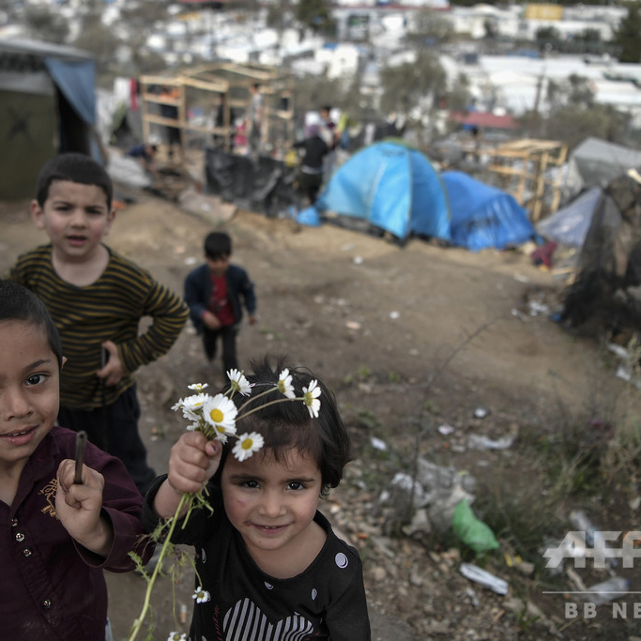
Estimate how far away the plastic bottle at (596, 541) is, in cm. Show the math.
Edges: (576, 511), (604, 568)
Real size ≈ 34.8 cm
Size in the image = √((604 − 576)² + (568 − 511)²) = 64 px
Focal length ≈ 590 px
Depth = focal length × real size / size in the image = 590 × 34.8 / 64 = 320.8 cm
